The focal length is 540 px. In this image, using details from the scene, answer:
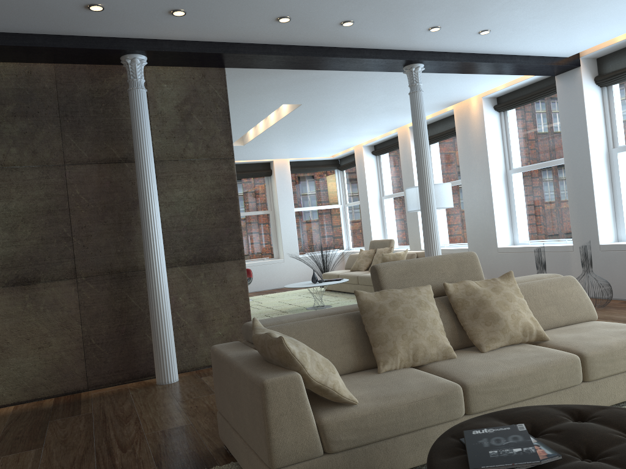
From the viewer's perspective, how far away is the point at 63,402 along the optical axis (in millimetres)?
4499

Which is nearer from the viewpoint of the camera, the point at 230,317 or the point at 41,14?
the point at 41,14

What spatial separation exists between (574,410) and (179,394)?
311 cm

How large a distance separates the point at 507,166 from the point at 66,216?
6.42m

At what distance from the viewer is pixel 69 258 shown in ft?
15.6

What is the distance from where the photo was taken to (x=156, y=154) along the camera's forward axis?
5083 millimetres

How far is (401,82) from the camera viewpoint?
6979 millimetres

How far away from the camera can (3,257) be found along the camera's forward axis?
456 cm

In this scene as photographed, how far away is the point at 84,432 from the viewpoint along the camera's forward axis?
3643 millimetres

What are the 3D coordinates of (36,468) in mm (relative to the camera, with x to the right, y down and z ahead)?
(-1583, 1338, 3101)

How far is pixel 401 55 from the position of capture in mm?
5677

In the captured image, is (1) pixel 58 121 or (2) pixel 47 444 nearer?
(2) pixel 47 444

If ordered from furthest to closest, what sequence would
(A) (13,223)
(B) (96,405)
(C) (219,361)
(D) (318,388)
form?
(A) (13,223) → (B) (96,405) → (C) (219,361) → (D) (318,388)

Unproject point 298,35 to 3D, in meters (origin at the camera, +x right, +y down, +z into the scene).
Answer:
(-0.14, -1.82, 4.95)

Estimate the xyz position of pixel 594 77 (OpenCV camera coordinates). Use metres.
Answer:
(3.52, -1.96, 6.78)

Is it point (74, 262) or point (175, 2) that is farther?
point (74, 262)

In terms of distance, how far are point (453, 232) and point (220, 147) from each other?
5739 mm

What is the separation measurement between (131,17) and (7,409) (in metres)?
3.33

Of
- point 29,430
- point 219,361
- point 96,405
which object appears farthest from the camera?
point 96,405

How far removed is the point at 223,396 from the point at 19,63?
3.57 metres

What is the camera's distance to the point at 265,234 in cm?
1292

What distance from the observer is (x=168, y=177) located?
16.8 feet

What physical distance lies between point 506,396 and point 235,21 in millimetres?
3529
